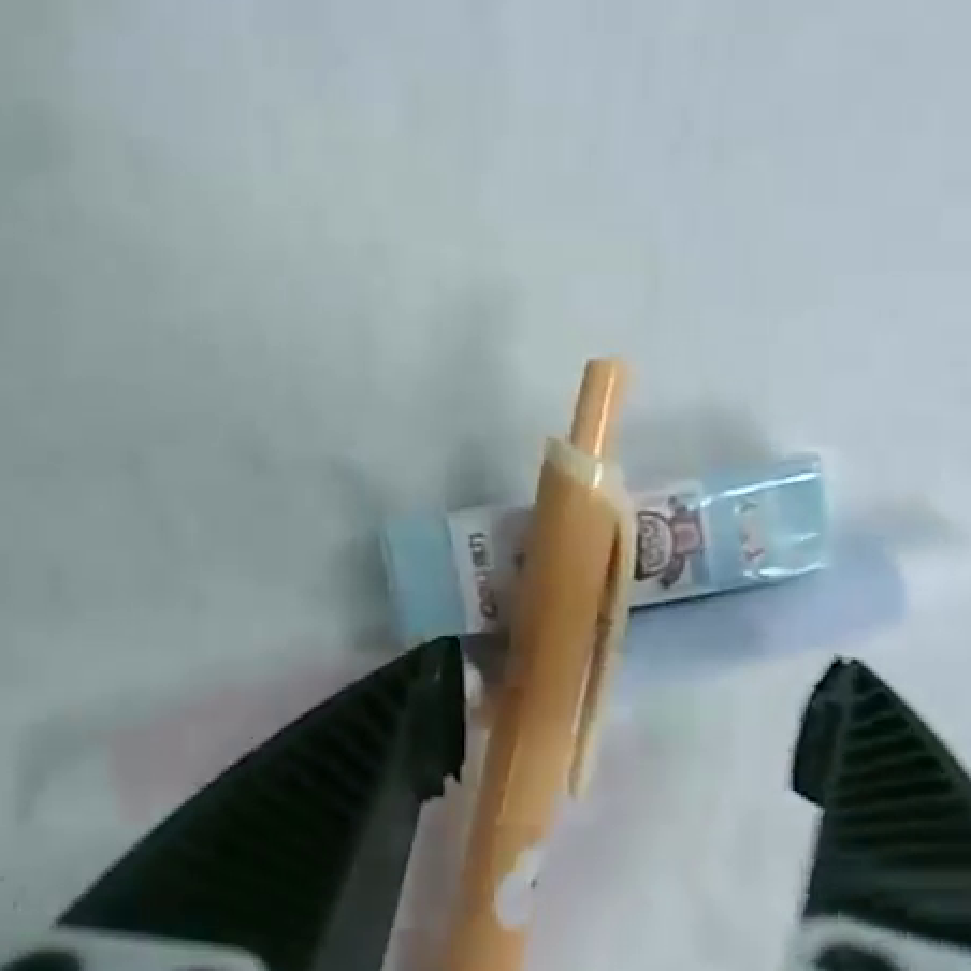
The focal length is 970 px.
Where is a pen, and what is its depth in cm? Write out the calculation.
Position in the image: (572, 600)
Edge pixels: (501, 690), (596, 708)
Size in pixels = √((596 − 501)² + (708 − 690)²) = 97 px
Real size ≈ 1.4 cm
Distance = focal length × real size ÷ size in pixels = 970 × 1.4 ÷ 97 = 14.0 cm
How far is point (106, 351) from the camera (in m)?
0.141
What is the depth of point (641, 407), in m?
0.146
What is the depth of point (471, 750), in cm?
14.8
